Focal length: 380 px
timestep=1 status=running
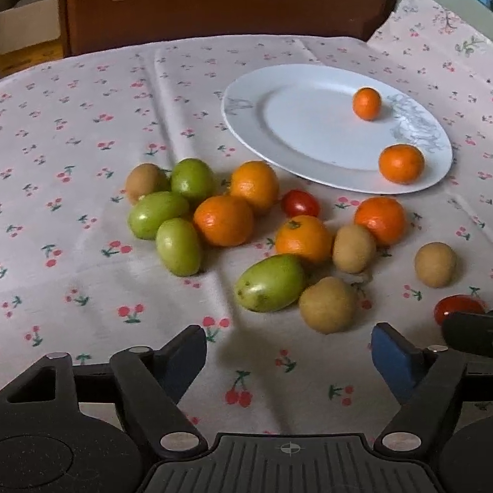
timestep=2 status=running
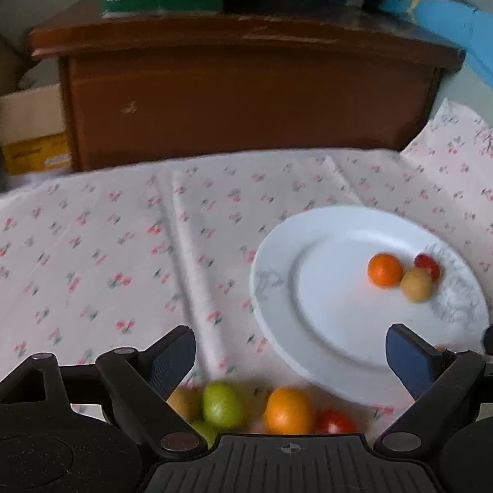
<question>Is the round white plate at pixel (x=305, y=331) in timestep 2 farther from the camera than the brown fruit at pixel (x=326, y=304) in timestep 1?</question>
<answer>Yes</answer>
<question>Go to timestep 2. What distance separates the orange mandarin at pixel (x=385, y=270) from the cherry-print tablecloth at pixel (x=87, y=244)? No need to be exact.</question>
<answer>Around 256 mm</answer>
